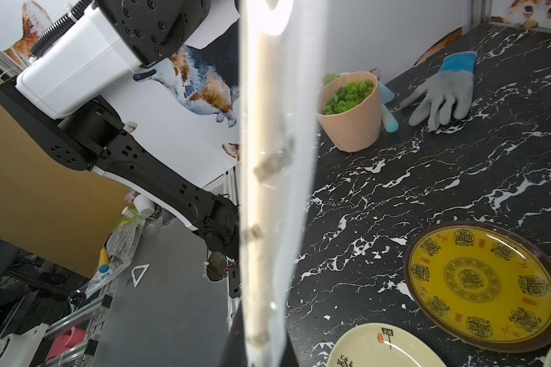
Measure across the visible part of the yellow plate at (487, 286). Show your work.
Physical span ~ 14.6 cm
Edge pixels: (460, 338), (515, 235)
Span in pixels = sqrt((515 - 460)**2 + (338 - 235)**2) = 117 px
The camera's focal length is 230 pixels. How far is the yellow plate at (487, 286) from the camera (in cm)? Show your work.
Depth = focal length * physical span / span in pixels = 230 * 14.6 / 117 = 28.7 cm
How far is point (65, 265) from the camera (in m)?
1.019
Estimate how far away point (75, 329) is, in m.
0.683
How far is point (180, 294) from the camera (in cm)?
56.6
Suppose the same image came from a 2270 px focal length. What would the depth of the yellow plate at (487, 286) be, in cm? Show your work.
Depth = focal length * physical span / span in pixels = 2270 * 14.6 / 117 = 283.3 cm
